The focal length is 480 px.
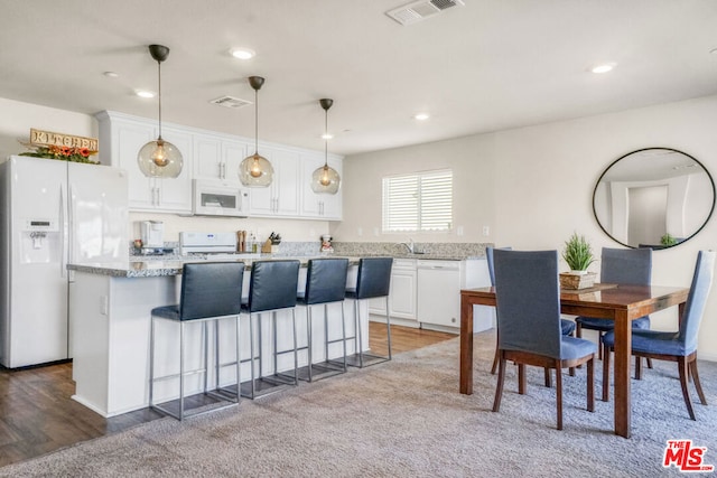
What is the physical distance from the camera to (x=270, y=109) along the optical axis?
4590 mm

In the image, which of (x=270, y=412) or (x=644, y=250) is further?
(x=644, y=250)

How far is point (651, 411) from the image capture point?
284cm

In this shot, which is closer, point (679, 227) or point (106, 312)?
point (106, 312)

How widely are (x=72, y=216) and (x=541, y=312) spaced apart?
3.77m

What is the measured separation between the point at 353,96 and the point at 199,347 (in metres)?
2.44

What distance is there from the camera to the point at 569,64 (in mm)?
3389

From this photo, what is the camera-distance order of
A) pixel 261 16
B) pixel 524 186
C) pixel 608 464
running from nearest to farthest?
1. pixel 608 464
2. pixel 261 16
3. pixel 524 186

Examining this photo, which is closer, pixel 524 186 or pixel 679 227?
pixel 679 227

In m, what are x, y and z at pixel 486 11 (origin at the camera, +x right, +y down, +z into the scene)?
(0.71, -1.25, 2.64)

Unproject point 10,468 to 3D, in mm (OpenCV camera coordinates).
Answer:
(-1555, 1027, 2143)

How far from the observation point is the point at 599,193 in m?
4.74

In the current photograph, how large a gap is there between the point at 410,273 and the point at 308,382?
255cm

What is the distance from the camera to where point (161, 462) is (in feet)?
7.23

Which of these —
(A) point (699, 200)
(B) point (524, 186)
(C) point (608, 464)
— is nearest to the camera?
(C) point (608, 464)

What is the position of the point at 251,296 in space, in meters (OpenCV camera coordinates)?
(-0.68, 0.36, 3.05)

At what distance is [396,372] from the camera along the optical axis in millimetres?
3711

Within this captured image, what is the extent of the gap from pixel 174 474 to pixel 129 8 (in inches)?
94.2

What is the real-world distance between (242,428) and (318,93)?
274 centimetres

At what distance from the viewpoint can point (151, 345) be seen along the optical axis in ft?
9.42

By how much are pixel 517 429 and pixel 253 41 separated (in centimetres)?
279

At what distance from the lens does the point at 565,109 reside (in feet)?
14.8

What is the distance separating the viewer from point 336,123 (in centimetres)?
514
